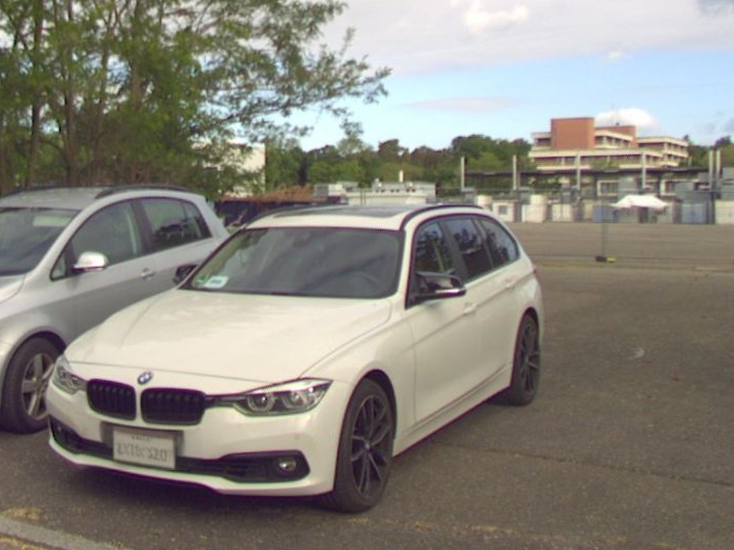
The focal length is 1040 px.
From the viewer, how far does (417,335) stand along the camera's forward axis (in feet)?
19.2

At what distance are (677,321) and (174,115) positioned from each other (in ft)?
22.1

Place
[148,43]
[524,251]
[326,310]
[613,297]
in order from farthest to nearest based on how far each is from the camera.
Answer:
[613,297], [148,43], [524,251], [326,310]

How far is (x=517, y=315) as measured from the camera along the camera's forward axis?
7.60 metres

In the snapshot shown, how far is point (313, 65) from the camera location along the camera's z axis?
705 inches

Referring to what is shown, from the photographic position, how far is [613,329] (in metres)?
11.5

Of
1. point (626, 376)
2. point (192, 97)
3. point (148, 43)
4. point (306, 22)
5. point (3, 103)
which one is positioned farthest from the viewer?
point (306, 22)

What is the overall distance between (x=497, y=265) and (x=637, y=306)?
6.77 meters

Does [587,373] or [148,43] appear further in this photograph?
[148,43]

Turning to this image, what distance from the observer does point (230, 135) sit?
18.0 meters

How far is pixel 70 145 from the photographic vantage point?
59.2ft

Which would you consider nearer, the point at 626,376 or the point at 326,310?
the point at 326,310

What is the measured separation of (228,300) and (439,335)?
3.96 feet

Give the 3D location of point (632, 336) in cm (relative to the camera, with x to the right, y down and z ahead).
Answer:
(245, 54, 1088)

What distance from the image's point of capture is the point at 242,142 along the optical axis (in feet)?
63.3

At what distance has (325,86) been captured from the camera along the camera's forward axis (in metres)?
19.6

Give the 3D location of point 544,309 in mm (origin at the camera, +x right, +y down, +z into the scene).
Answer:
(1259, 236, 8227)

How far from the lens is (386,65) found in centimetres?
2062

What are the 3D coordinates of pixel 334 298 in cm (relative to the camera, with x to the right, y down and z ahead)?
(-18, 12, 579)

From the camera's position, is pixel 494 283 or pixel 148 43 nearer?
pixel 494 283

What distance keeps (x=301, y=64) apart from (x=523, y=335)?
13626 millimetres

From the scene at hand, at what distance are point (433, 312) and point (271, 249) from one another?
1.73 meters

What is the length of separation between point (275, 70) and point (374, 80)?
1.69 metres
